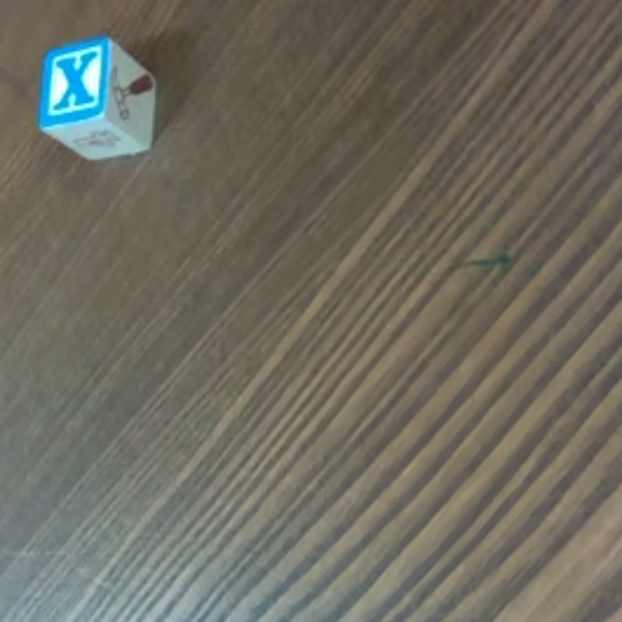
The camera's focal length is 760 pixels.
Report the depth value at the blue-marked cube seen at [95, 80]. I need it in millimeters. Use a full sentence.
From the viewpoint of this photo, the blue-marked cube seen at [95, 80] is 262 mm away.

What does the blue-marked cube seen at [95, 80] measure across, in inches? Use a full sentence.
The width of the blue-marked cube seen at [95, 80] is 1.6 in.

